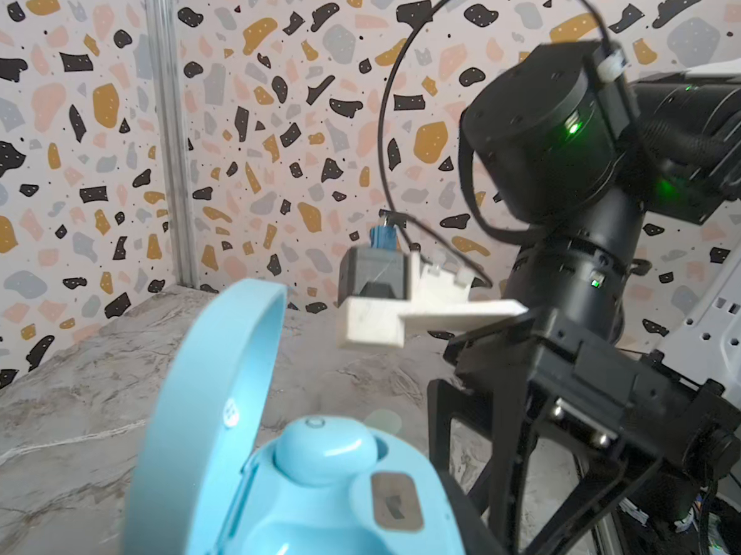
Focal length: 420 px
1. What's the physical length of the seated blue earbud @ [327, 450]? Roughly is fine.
2 cm
